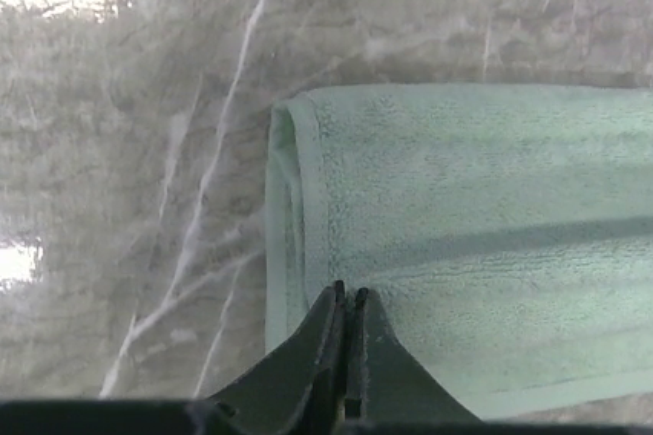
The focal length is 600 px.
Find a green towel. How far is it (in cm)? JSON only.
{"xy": [566, 245], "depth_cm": 22.2}
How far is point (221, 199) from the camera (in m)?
0.205
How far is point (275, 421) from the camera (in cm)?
7.1
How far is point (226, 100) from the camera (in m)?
0.197
